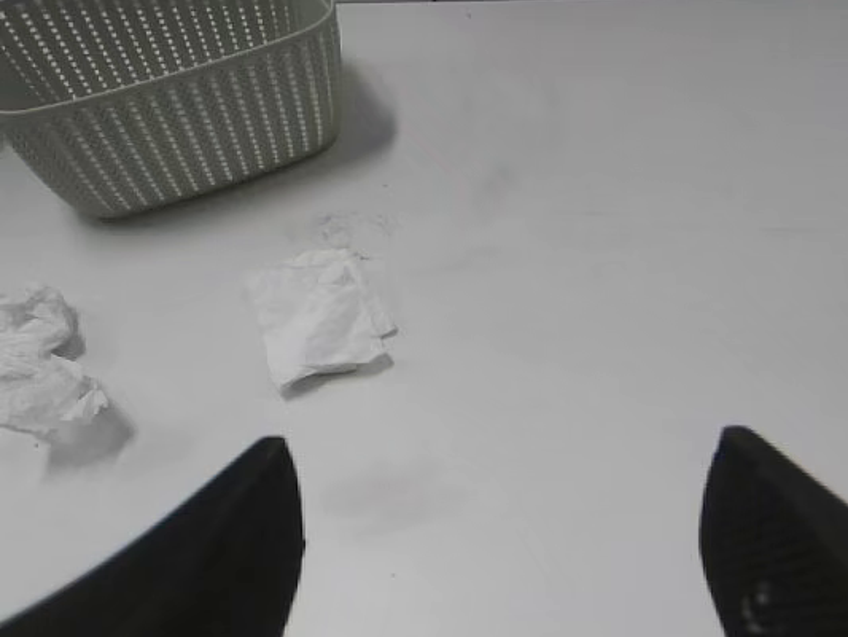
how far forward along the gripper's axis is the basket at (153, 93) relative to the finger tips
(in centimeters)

34.6 centimetres

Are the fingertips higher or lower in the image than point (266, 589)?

Higher

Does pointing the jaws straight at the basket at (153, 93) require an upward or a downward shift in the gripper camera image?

Up

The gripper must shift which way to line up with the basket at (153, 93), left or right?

Left

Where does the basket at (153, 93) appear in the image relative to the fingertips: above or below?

Above

